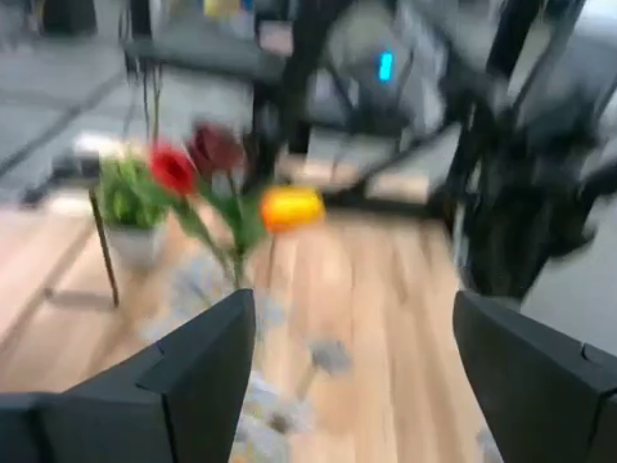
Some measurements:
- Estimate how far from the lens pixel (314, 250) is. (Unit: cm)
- about 78.0 cm
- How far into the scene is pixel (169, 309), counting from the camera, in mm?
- about 620 mm
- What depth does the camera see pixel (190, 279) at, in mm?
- about 674 mm
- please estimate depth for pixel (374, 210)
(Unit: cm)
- about 85.1 cm
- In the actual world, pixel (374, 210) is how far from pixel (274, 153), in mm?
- about 240 mm
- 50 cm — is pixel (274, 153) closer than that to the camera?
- no
